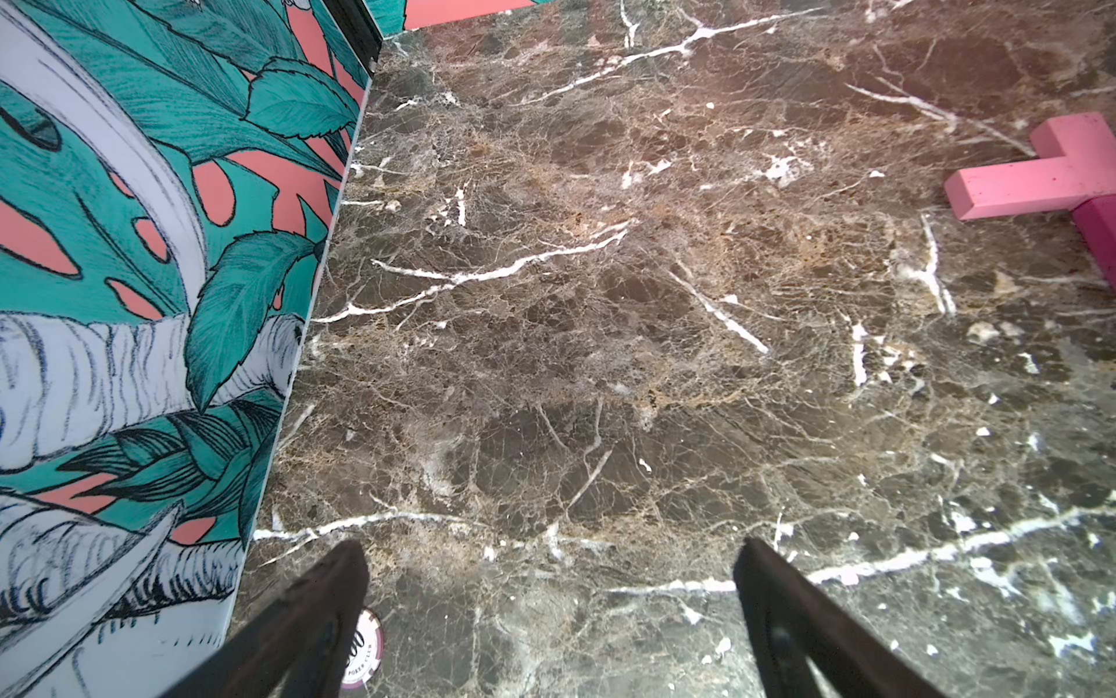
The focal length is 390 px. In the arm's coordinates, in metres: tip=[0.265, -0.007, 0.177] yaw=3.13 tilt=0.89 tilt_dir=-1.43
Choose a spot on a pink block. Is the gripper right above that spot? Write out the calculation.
Pink block: at (990, 190)
Spot straight below the gripper: (596, 533)
Offset right in the image: about 0.266 m
Offset up in the image: about 0.191 m
Image right, in the arm's axes = (cos(yaw), sin(yaw)) = (cos(3.13), sin(3.13)) = (-1.000, 0.012)
Image up, in the arm's axes = (-sin(yaw), cos(yaw)) = (-0.012, -1.000)
Move = offset right * image right + offset up * image up = 0.266 * (-1.000, 0.012) + 0.191 * (-0.012, -1.000) = (-0.268, -0.188) m
New position = tip + move = (0.265, -0.007) + (-0.268, -0.188) = (-0.003, -0.195) m
Length of the move = sqrt((-0.268)^2 + (-0.188)^2) = 0.327 m
Lined up (within 0.02 m)? 0.327 >= 0.02, so no
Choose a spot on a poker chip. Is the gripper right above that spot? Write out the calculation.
Poker chip: at (366, 652)
Spot straight below the gripper: (596, 533)
Offset right in the image: about -0.148 m
Offset up in the image: about -0.065 m
Image right, in the arm's axes = (cos(yaw), sin(yaw)) = (cos(3.13), sin(3.13)) = (-1.000, 0.012)
Image up, in the arm's axes = (-sin(yaw), cos(yaw)) = (-0.012, -1.000)
Move = offset right * image right + offset up * image up = -0.148 * (-1.000, 0.012) + (-0.065) * (-0.012, -1.000) = (0.149, 0.063) m
New position = tip + move = (0.265, -0.007) + (0.149, 0.063) = (0.414, 0.056) m
Length of the move = sqrt(0.149^2 + 0.063^2) = 0.162 m
Lined up (within 0.02 m)? 0.162 >= 0.02, so no
